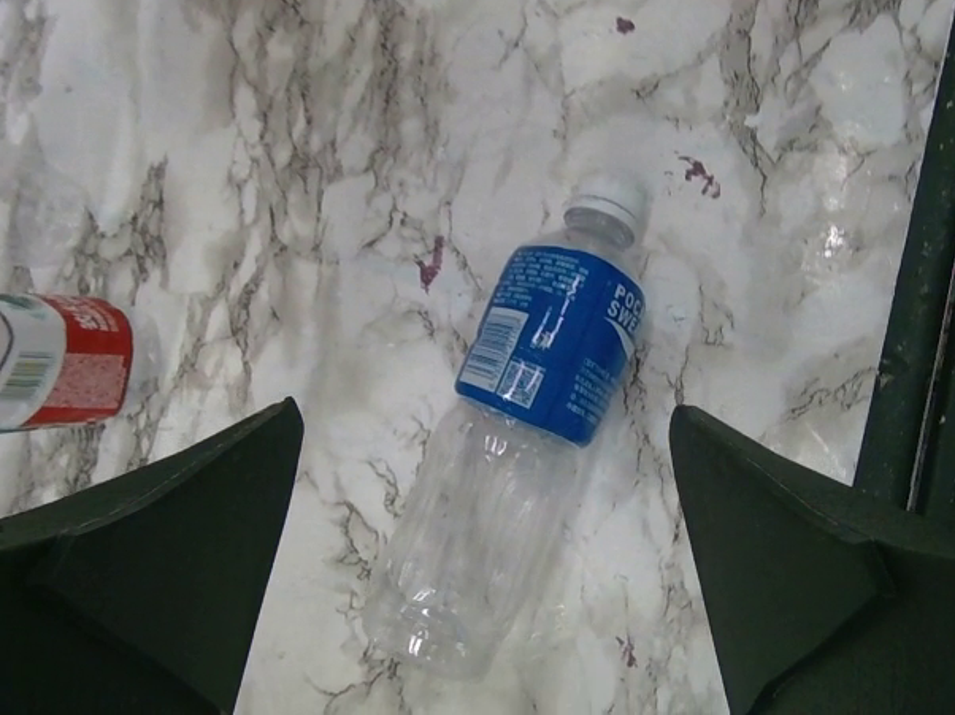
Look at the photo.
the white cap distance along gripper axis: 13.6 cm
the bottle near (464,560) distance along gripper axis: 3.0 cm
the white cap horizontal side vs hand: right
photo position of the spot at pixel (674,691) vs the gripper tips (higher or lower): lower
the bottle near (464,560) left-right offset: 1.7 cm left
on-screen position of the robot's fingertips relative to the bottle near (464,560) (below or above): above
